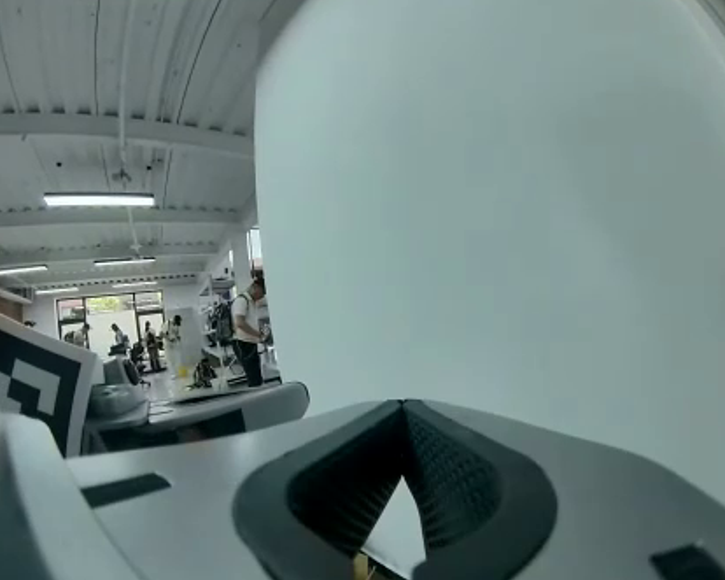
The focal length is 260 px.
Q: How far is the spot at pixel [260, 72] from me, looking through this camera in mm?
A: 1178 millimetres
Q: hey which is further back, the spot at pixel [640, 326] or the spot at pixel [323, 197]
A: the spot at pixel [323, 197]
Q: Work out how far the spot at pixel [454, 144] is from the camera's viewpoint. In mm, please.
A: 414 millimetres
